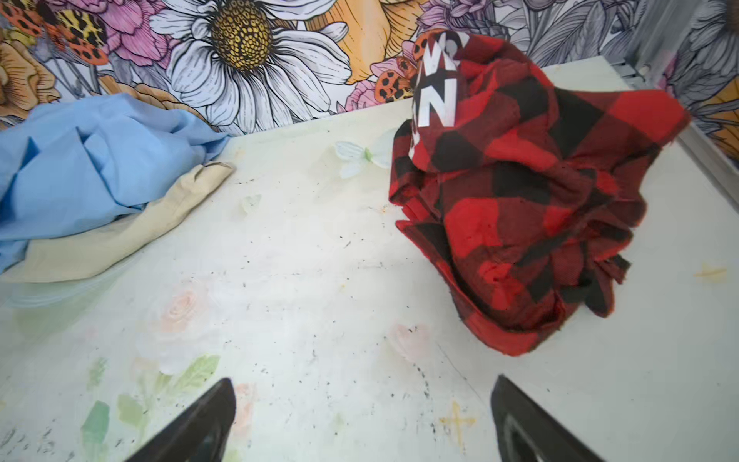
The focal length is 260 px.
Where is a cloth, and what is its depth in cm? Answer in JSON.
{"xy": [519, 167], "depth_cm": 17.8}
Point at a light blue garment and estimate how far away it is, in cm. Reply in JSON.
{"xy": [96, 156], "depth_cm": 39.3}
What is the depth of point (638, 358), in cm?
19.0
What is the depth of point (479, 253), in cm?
15.2
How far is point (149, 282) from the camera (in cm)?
35.7
